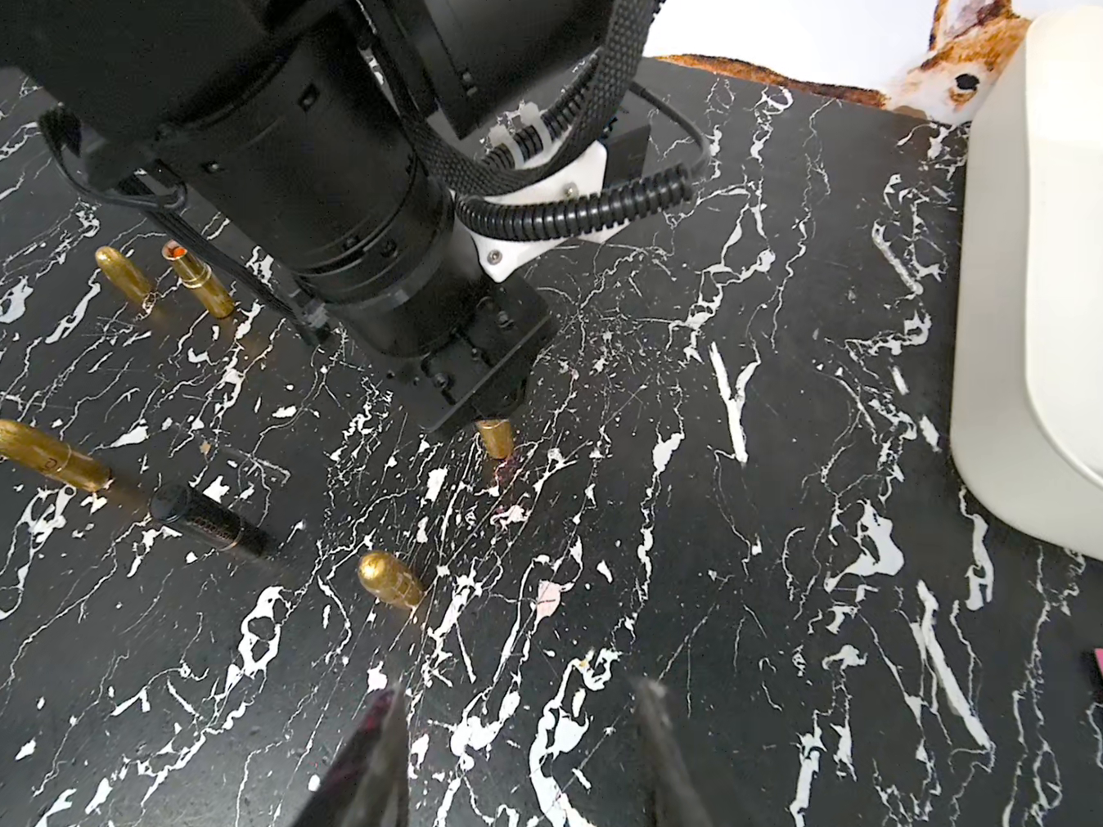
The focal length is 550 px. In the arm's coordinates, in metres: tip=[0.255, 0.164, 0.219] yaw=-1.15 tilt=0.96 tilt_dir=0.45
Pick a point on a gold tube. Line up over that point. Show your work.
Gold tube: at (34, 448)
Spot straight below the gripper: (547, 718)
Gap right in the picture ~ -0.275 m
Gap up in the picture ~ 0.118 m
Picture right, in the arm's axes = (cos(yaw), sin(yaw)) = (cos(-1.15), sin(-1.15)) = (0.408, -0.913)
Picture up, in the arm's axes = (-sin(yaw), cos(yaw)) = (0.913, 0.408)
Move = gap right * picture right + gap up * picture up = -0.275 * (0.408, -0.913) + 0.118 * (0.913, 0.408) = (-0.004, 0.299) m
Target = tip + move = (0.255, 0.164) + (-0.004, 0.299) = (0.251, 0.463) m
Length of the move = sqrt((-0.004)**2 + 0.299**2) = 0.299 m
Lined up before moving (within 0.02 m)? 0.299 >= 0.02, so no
